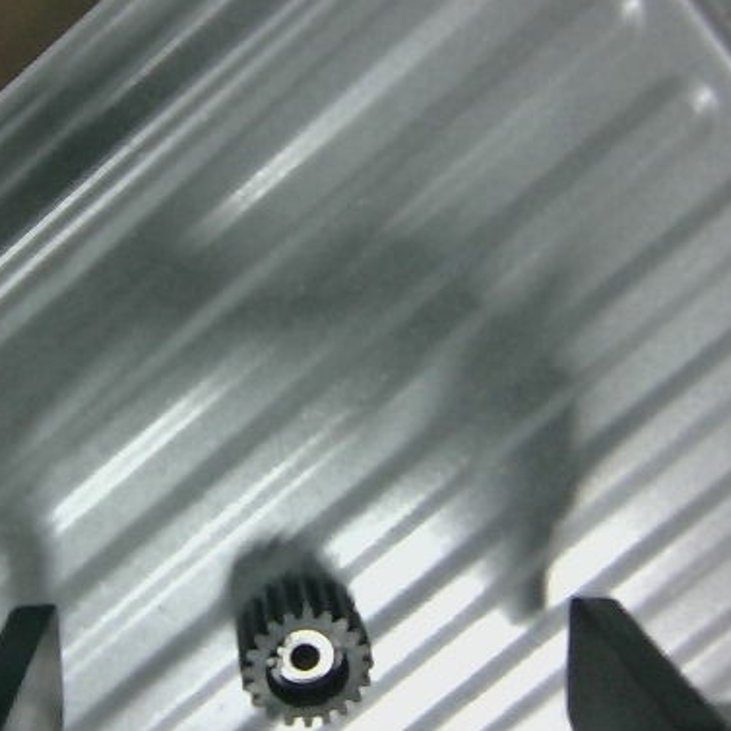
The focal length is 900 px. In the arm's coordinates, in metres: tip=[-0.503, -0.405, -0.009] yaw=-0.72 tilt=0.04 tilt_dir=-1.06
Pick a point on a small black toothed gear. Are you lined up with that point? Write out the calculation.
Small black toothed gear: pixel (305, 652)
Going straight down, the gripper lands at: (310, 635)
Gap right in the image ≈ -0.003 m
Gap up in the image ≈ 0.004 m
Image right, in the arm's axes = (cos(yaw), sin(yaw)) = (cos(-0.72), sin(-0.72)) = (0.752, -0.659)
Image up, in the arm's axes = (-sin(yaw), cos(yaw)) = (0.659, 0.752)
Move = gap right * image right + gap up * image up = -0.003 * (0.752, -0.659) + 0.004 * (0.659, 0.752) = (0.000, 0.005) m
New position = tip + move = (-0.503, -0.405) + (0.000, 0.005) = (-0.503, -0.400) m
Distance to move = sqrt(0.000^2 + 0.005^2) = 0.005 m
Lined up (within 0.02 m)? 0.005 < 0.02, so yes
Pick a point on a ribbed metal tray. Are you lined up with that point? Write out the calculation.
Ribbed metal tray: pixel (408, 241)
Going straight down, the gripper lands at: (310, 635)
Gap right in the image ≈ 0.014 m
Gap up in the image ≈ 0.070 m
Image right, in the arm's axes = (cos(yaw), sin(yaw)) = (cos(-0.72), sin(-0.72)) = (0.752, -0.659)
Image up, in the arm's axes = (-sin(yaw), cos(yaw)) = (0.659, 0.752)
Move = gap right * image right + gap up * image up = 0.014 * (0.752, -0.659) + 0.070 * (0.659, 0.752) = (0.057, 0.043) m
New position = tip + move = (-0.503, -0.405) + (0.057, 0.043) = (-0.446, -0.362) m
Distance to move = sqrt(0.057^2 + 0.043^2) = 0.071 m
Lined up (within 0.02 m)? 0.071 >= 0.02, so no
